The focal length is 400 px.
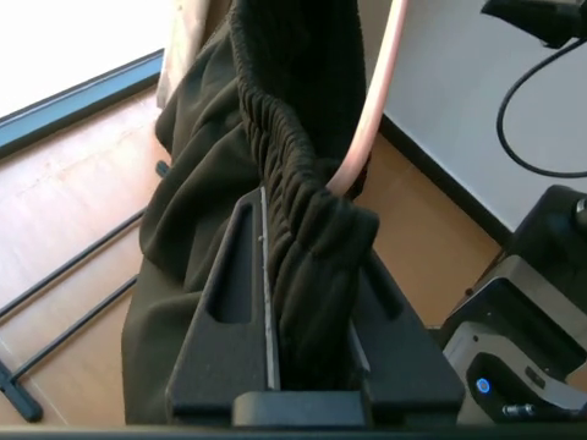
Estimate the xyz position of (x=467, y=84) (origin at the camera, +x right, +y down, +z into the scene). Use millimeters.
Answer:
(662, -518, 1574)

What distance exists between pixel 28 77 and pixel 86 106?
200mm

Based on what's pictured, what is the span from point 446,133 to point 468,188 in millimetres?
260

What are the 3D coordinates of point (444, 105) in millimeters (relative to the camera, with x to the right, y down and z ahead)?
(612, -468, 1675)

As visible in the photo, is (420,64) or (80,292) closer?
(80,292)

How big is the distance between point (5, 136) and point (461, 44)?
164.5 centimetres

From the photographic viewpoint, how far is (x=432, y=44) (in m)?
1.584

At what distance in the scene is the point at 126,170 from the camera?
139.8 centimetres

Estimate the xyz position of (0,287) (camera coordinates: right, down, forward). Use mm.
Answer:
(-866, 201, 1097)

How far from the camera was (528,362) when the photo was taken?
1.694ft

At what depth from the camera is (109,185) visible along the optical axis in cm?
135.0

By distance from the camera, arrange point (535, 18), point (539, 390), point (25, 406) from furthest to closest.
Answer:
point (25, 406)
point (539, 390)
point (535, 18)

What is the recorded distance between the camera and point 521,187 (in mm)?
1631

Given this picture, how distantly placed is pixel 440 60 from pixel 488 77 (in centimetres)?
19.1

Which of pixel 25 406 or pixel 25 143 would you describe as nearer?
pixel 25 406

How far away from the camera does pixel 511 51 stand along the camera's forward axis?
1.424m

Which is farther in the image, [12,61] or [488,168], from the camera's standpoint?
[488,168]

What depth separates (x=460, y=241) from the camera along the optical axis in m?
1.750

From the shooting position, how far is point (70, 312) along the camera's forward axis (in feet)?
3.715

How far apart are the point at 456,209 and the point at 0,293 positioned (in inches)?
69.57

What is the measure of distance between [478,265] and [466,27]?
3.052 ft

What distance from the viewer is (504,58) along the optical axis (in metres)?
1.446

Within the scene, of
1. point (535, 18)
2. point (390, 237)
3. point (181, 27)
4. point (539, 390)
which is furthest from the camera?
point (390, 237)
